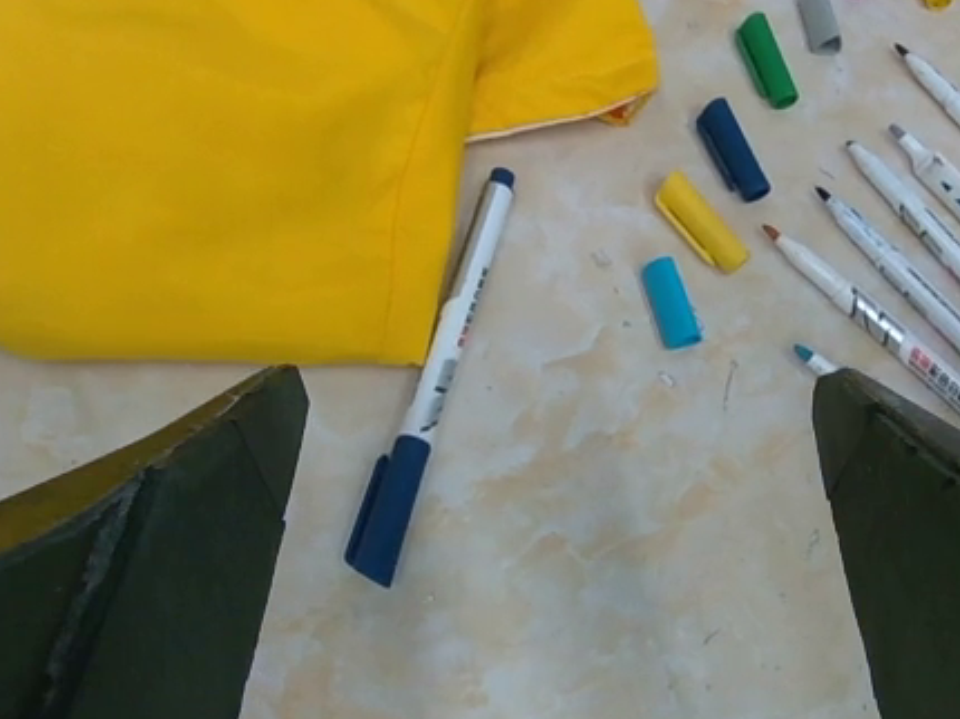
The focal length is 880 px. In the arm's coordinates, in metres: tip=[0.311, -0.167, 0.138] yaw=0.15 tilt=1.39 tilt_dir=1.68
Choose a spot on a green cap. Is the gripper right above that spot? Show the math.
Green cap: pixel (760, 50)
Spot straight below the gripper: (480, 549)
Error right in the picture ~ 0.103 m
Error up in the picture ~ 0.200 m
Picture right, in the arm's axes = (cos(yaw), sin(yaw)) = (cos(0.15), sin(0.15)) = (0.989, 0.149)
Picture up, in the arm's axes = (-sin(yaw), cos(yaw)) = (-0.149, 0.989)
Move = error right * picture right + error up * picture up = 0.103 * (0.989, 0.149) + 0.200 * (-0.149, 0.989) = (0.072, 0.213) m
New position = tip + move = (0.311, -0.167) + (0.072, 0.213) = (0.383, 0.046) m
Distance to move = sqrt(0.072**2 + 0.213**2) = 0.225 m
Lined up (within 0.02 m)? 0.225 >= 0.02, so no
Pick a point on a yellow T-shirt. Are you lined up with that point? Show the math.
Yellow T-shirt: pixel (184, 12)
Spot straight below the gripper: (480, 549)
Error right in the picture ~ -0.100 m
Error up in the picture ~ 0.134 m
Picture right, in the arm's axes = (cos(yaw), sin(yaw)) = (cos(0.15), sin(0.15)) = (0.989, 0.149)
Picture up, in the arm's axes = (-sin(yaw), cos(yaw)) = (-0.149, 0.989)
Move = error right * picture right + error up * picture up = -0.100 * (0.989, 0.149) + 0.134 * (-0.149, 0.989) = (-0.119, 0.118) m
New position = tip + move = (0.311, -0.167) + (-0.119, 0.118) = (0.192, -0.049) m
Distance to move = sqrt((-0.119)**2 + 0.118**2) = 0.168 m
Lined up (within 0.02 m)? 0.168 >= 0.02, so no
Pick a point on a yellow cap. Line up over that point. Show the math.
Yellow cap: pixel (682, 202)
Spot straight below the gripper: (480, 549)
Error right in the picture ~ 0.065 m
Error up in the picture ~ 0.122 m
Picture right, in the arm's axes = (cos(yaw), sin(yaw)) = (cos(0.15), sin(0.15)) = (0.989, 0.149)
Picture up, in the arm's axes = (-sin(yaw), cos(yaw)) = (-0.149, 0.989)
Move = error right * picture right + error up * picture up = 0.065 * (0.989, 0.149) + 0.122 * (-0.149, 0.989) = (0.046, 0.130) m
New position = tip + move = (0.311, -0.167) + (0.046, 0.130) = (0.357, -0.037) m
Distance to move = sqrt(0.046**2 + 0.130**2) = 0.138 m
Lined up before moving (within 0.02 m)? 0.138 >= 0.02, so no
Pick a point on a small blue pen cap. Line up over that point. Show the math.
Small blue pen cap: pixel (720, 132)
Spot straight below the gripper: (480, 549)
Error right in the picture ~ 0.082 m
Error up in the picture ~ 0.154 m
Picture right, in the arm's axes = (cos(yaw), sin(yaw)) = (cos(0.15), sin(0.15)) = (0.989, 0.149)
Picture up, in the arm's axes = (-sin(yaw), cos(yaw)) = (-0.149, 0.989)
Move = error right * picture right + error up * picture up = 0.082 * (0.989, 0.149) + 0.154 * (-0.149, 0.989) = (0.058, 0.165) m
New position = tip + move = (0.311, -0.167) + (0.058, 0.165) = (0.369, -0.002) m
Distance to move = sqrt(0.058**2 + 0.165**2) = 0.175 m
Lined up before moving (within 0.02 m)? 0.175 >= 0.02, so no
